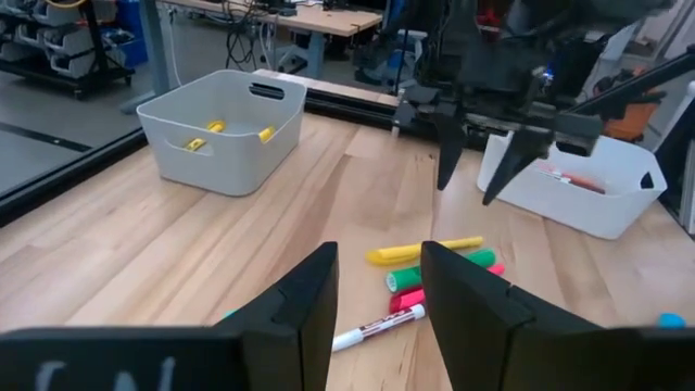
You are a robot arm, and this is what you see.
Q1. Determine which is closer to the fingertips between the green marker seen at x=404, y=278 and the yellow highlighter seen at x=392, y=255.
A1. the green marker

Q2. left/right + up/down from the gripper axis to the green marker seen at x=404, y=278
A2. 38 mm to the right / 119 mm down

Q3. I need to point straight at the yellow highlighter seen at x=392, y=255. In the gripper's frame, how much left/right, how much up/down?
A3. 31 mm to the right / 119 mm down

